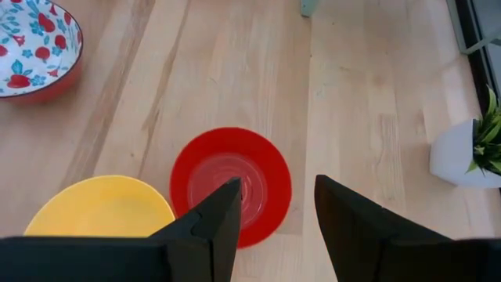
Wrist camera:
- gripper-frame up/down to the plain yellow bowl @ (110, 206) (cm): 9 down
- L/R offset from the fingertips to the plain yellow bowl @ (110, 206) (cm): 15 left
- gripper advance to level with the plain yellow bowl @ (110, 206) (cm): 11
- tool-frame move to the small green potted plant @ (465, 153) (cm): 24 right; 6 down; 18 forward
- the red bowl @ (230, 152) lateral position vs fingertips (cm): 3 left
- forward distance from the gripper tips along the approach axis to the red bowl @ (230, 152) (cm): 17
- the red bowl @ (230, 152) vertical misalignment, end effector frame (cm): 6 down
